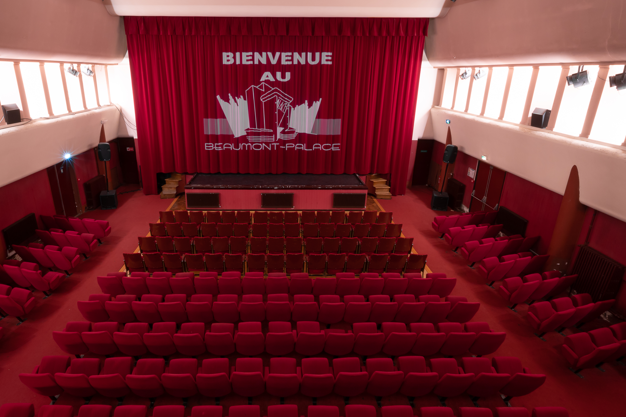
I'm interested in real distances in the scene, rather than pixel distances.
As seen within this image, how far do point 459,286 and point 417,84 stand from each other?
26.4 ft

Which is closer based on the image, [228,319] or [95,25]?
[228,319]

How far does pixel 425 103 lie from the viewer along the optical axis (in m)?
15.0

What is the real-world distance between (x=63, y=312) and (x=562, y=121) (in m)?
12.7

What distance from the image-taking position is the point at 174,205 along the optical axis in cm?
1321

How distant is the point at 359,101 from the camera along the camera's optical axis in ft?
45.4

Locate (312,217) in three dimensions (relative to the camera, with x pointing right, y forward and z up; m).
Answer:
(-0.11, 11.36, -0.27)

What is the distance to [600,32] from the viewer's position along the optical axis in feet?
21.4

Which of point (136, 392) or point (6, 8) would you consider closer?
point (136, 392)

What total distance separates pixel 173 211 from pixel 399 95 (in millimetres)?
9373

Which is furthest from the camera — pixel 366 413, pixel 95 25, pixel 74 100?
pixel 74 100

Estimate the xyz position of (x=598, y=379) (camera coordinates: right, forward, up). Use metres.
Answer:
(4.71, 6.65, -2.86)

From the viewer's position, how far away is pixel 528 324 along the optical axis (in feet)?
25.9

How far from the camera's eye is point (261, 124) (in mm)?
13542

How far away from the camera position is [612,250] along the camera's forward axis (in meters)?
8.32

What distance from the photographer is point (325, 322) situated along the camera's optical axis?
6.76 meters

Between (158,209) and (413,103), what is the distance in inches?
411

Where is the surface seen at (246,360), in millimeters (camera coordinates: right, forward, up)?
(-1004, 5204, -2214)

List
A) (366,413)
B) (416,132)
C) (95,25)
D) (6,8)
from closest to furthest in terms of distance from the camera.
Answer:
(366,413) < (6,8) < (95,25) < (416,132)

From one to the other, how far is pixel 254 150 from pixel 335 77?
162 inches

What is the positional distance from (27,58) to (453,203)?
1409cm

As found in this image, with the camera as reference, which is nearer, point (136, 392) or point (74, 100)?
point (136, 392)

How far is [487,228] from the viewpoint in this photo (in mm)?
10668
